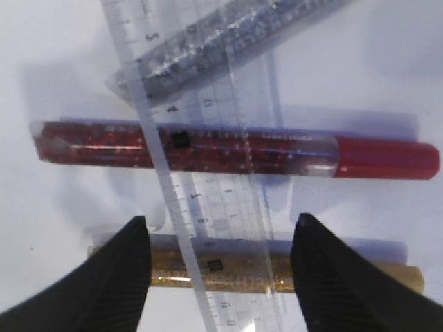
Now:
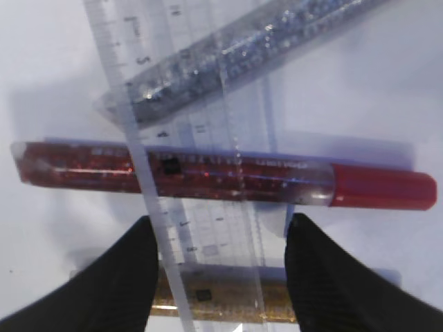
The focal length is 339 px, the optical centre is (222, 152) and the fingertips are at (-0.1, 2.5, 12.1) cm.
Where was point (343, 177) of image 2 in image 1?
[348, 149]
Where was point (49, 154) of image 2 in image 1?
[66, 132]
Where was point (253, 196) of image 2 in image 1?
[260, 168]
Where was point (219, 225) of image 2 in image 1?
[228, 197]
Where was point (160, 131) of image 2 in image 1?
[170, 105]
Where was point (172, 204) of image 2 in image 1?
[182, 177]
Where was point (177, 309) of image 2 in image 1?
[190, 280]
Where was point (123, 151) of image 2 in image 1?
[135, 127]
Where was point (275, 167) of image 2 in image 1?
[280, 139]
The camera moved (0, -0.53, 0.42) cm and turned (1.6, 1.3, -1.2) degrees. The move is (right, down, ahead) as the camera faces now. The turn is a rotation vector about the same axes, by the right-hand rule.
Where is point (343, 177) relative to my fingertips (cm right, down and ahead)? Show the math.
Match in image 1: (348, 149)
Lens distortion: small
With the camera's turn undone = (348, 149) rotated by (-1.6, -1.3, 1.2) degrees = (339, 161)
Disparity in y = 161 − 177 = -16 px
Pixels from centre = 161 − 152 = 9 px
Depth = (focal length × move down − pixels from centre × move ahead) / disparity = (339 × (-0.53) − 9 × 0.42) / (-16) = (-179.67 − 3.78) / (-16) = -183.45 / (-16) = 11.5 cm
Right of the camera = (x − centre x) × depth / focal length = (343 − 222) × 11.5 / 339 = 4.1 cm
Down from the camera = (y − centre y) × depth / focal length = (177 − 152) × 11.5 / 339 = 0.8 cm
From the fingertips = (right, down, depth) − fingertips = (4.1, 0.8, 11.5) − (-0.1, 2.5, 12.1) = (4.2, -1.7, -0.6) cm
Between the fingers? no
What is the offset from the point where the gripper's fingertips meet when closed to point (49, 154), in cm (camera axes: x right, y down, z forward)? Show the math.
Match in image 1: (66, 132)
Lens distortion: small
With the camera's turn undone = (66, 132) rotated by (-1.6, -1.3, 1.2) degrees = (57, 138)
Disparity in y = 138 − 154 = -16 px
Pixels from centre = 138 − 152 = -14 px
Depth = (focal length × move down − pixels from centre × move ahead) / disparity = (339 × (-0.53) − (-14) × 0.42) / (-16) = (-179.67 − (-5.88)) / (-16) = -173.79 / (-16) = 10.9 cm
Right of the camera = (x − centre x) × depth / focal length = (49 − 222) × 10.9 / 339 = -5.6 cm
Down from the camera = (y − centre y) × depth / focal length = (154 − 152) × 10.9 / 339 = 0.1 cm
From the fingertips = (right, down, depth) − fingertips = (-5.6, 0.1, 10.9) − (-0.1, 2.5, 12.1) = (-5.5, -2.4, -1.2) cm
Between the fingers? no
